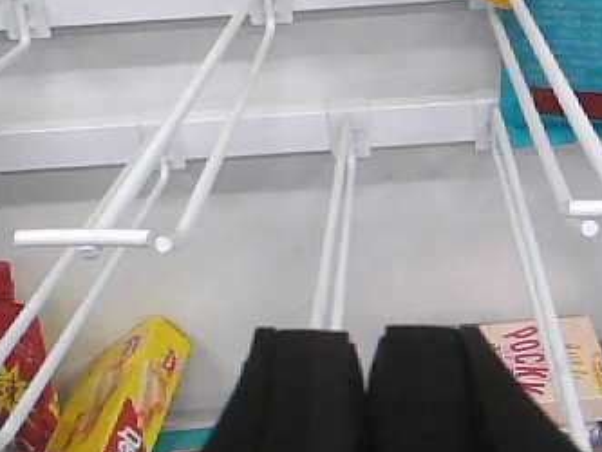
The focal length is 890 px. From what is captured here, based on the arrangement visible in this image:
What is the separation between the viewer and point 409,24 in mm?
556

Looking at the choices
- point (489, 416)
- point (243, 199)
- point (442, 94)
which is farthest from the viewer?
point (243, 199)

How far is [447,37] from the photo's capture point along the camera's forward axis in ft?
1.834

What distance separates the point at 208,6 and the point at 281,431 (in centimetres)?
47.0

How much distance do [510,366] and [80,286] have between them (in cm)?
32.2

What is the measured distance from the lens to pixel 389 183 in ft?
2.060

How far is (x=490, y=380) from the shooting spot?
4.00 inches

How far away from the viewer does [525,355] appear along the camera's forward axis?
64.7 cm

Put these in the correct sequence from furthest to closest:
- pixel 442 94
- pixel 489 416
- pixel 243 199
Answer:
pixel 243 199, pixel 442 94, pixel 489 416

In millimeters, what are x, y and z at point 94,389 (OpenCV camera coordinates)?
(-148, 119, 671)

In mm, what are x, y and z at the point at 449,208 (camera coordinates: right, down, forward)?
(109, -12, 637)

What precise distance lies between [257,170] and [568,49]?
241 mm

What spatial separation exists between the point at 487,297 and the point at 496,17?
0.254 meters

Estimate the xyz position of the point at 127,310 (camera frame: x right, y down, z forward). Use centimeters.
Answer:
(-13.1, 6.4, 69.9)

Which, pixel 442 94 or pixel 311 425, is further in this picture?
pixel 442 94

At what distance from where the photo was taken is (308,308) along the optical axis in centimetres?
69.5

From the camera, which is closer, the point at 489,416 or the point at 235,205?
the point at 489,416

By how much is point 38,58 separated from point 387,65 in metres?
0.229

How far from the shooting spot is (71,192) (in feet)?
2.106

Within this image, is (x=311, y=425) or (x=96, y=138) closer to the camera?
(x=311, y=425)

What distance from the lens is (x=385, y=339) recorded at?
11.6cm

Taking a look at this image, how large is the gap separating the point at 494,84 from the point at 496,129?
0.108 ft

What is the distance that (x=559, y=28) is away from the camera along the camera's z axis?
0.471 m
